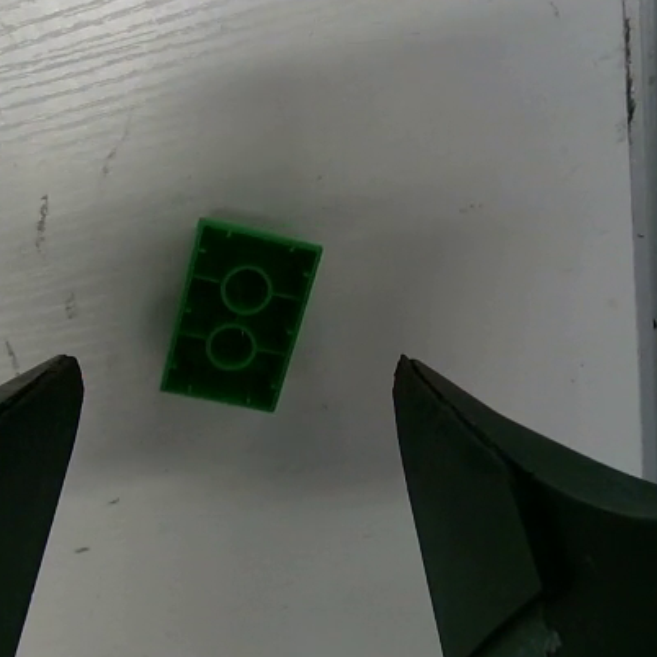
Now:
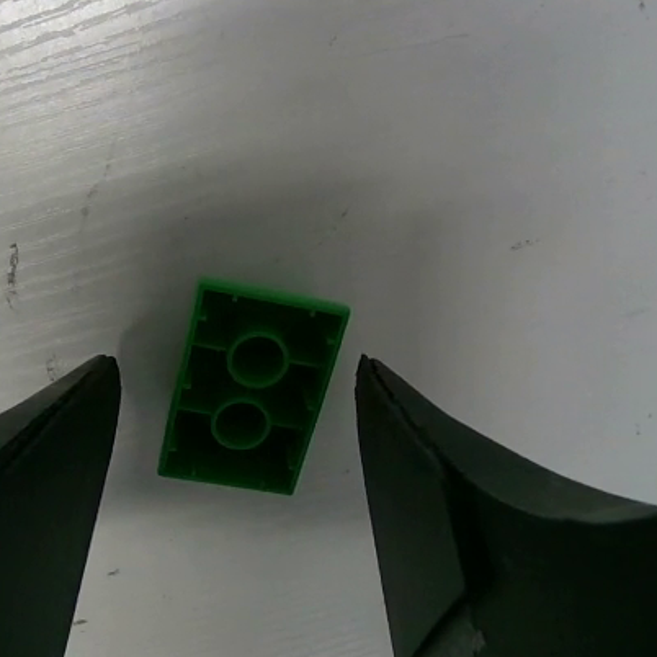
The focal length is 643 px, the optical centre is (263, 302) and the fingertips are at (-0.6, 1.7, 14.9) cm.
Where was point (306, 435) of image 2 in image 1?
[285, 359]
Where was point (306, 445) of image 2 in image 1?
[285, 368]
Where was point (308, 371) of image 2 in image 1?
[287, 303]
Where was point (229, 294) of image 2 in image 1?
[224, 230]
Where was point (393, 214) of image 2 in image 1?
[361, 179]
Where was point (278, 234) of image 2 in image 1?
[265, 190]
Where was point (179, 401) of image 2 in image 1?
[180, 324]
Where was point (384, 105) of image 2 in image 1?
[353, 88]
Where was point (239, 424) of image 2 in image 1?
[229, 347]
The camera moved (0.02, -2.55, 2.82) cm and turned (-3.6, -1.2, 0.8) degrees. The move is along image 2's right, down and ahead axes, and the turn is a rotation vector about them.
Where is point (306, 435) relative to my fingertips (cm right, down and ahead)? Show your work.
Match in image 1: (285, 359)
Lens distortion: small
Without the rotation = (285, 359) rotated by (3.6, 1.2, -0.8) degrees = (299, 318)
Disparity in y = 318 - 435 = -117 px
Pixels from centre = 318 - 302 = 16 px
Depth = (focal length × move down - pixels from centre × move ahead) / disparity = (643 × (-2.55) - 16 × 2.82) / (-117) = (-1639.65 - 45.12) / (-117) = -1684.77 / (-117) = 14.4 cm
Right of the camera = (x - centre x) × depth / focal length = (306 - 263) × 14.4 / 643 = 1.0 cm
Down from the camera = (y - centre y) × depth / focal length = (435 - 302) × 14.4 / 643 = 3.0 cm
From the fingertips = (right, down, depth) - fingertips = (1.0, 3.0, 14.4) - (-0.6, 1.7, 14.9) = (1.6, 1.3, -0.5) cm
Between the fingers? yes
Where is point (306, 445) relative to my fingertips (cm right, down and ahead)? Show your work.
Match in image 1: (285, 368)
Lens distortion: small
Without the rotation = (285, 368) rotated by (3.6, 1.2, -0.8) degrees = (299, 327)
Disparity in y = 327 - 445 = -118 px
Pixels from centre = 327 - 302 = 25 px
Depth = (focal length × move down - pixels from centre × move ahead) / disparity = (643 × (-2.55) - 25 × 2.82) / (-118) = (-1639.65 - 70.5) / (-118) = -1710.15 / (-118) = 14.5 cm
Right of the camera = (x - centre x) × depth / focal length = (306 - 263) × 14.5 / 643 = 1.0 cm
Down from the camera = (y - centre y) × depth / focal length = (445 - 302) × 14.5 / 643 = 3.2 cm
From the fingertips = (right, down, depth) - fingertips = (1.0, 3.2, 14.5) - (-0.6, 1.7, 14.9) = (1.6, 1.5, -0.4) cm
Between the fingers? yes
